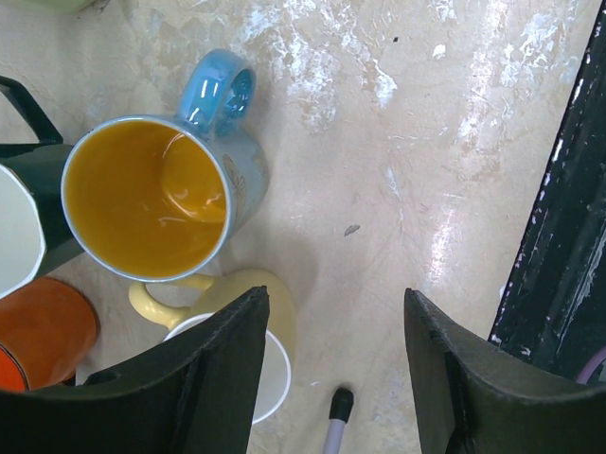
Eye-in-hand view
If the dark green mug seen at (12,241) and the pale yellow mug seen at (224,288) were packed in a box in reverse order from how the photo shows them, which side would the dark green mug seen at (12,241) be on, left or right?
Right
Looking through the camera, which side of the blue mug seen at (166,174) does the orange mug seen at (24,336) not sit on, right or left?
Right
If grasping right here misses the pale yellow mug seen at (224,288), was the gripper too far to the right or left in the camera view?
Right
If the orange mug seen at (24,336) and the blue mug seen at (166,174) traded places in a tray, with the blue mug seen at (166,174) moving to where the orange mug seen at (24,336) is, which way in the image would the blue mug seen at (166,174) move, left or right?
Left
